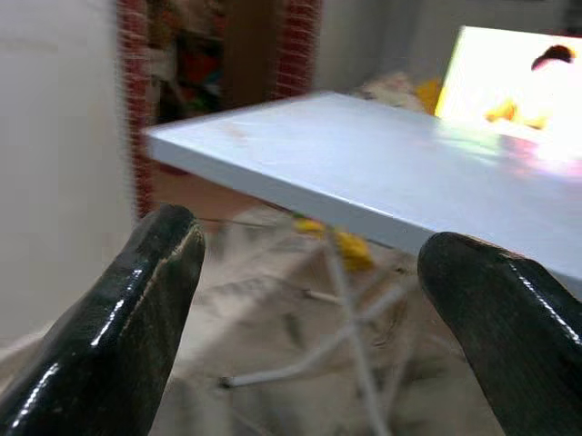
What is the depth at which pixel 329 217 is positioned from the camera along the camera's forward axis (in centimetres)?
54.8

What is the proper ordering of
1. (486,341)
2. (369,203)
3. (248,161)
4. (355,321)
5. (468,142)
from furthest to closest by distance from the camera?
(468,142) → (355,321) → (248,161) → (369,203) → (486,341)

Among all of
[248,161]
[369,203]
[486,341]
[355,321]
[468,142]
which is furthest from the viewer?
[468,142]

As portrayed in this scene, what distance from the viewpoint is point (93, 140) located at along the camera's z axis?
3.282 ft

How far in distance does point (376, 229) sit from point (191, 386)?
0.803 m

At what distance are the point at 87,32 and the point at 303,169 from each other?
0.713 m

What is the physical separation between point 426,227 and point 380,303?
0.434m

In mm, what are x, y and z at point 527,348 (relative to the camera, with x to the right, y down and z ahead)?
(42, 22, 66)

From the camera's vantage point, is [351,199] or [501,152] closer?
[351,199]

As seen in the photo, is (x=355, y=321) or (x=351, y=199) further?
(x=355, y=321)

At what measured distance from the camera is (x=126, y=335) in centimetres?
6.0

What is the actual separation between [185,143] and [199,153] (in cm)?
3.7

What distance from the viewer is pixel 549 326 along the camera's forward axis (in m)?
0.063

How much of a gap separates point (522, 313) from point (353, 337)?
2.527 feet

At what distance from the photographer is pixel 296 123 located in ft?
2.907

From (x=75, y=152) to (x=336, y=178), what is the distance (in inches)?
29.85

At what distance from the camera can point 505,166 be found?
0.848m

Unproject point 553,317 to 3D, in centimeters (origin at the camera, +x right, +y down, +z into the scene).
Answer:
(4.4, 1.6, 6.3)

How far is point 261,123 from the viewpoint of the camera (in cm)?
84.2

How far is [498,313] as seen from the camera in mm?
73

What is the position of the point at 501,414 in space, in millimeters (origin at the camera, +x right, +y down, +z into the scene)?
(41, 38, 72)

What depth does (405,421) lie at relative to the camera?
988mm

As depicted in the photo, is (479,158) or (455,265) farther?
(479,158)
